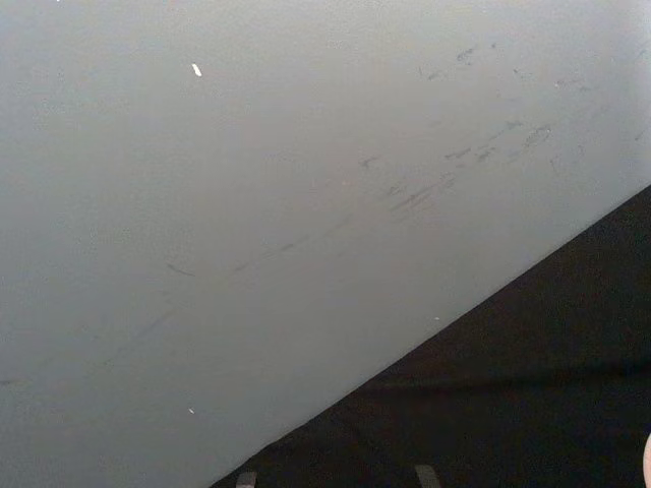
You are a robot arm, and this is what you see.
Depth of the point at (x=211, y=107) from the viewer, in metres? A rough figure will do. approximately 0.35 metres
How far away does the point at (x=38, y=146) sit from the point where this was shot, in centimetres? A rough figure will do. approximately 32 centimetres
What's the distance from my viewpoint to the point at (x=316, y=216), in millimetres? approximately 411 millimetres
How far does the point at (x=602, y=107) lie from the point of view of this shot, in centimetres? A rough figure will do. approximately 51 centimetres
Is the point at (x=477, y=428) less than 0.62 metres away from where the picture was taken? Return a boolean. true
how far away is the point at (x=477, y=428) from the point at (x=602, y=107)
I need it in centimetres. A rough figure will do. approximately 43 centimetres
